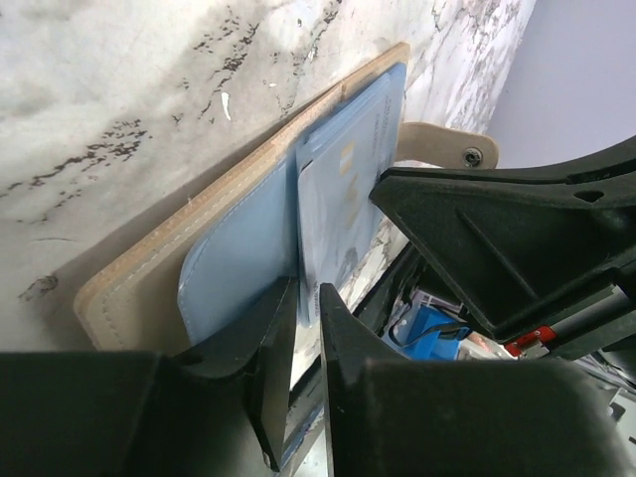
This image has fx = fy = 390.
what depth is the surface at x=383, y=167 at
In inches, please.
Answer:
About 7.0 in from the camera.
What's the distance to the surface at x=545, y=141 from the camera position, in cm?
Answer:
62.9 cm from the camera.
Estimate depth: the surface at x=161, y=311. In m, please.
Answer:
The camera is 0.088 m from the surface at x=161, y=311.
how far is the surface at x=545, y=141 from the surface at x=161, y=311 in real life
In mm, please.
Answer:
roughly 698 mm
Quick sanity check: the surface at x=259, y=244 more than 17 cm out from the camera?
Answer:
Nope.
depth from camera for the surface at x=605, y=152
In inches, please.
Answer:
6.6 in.
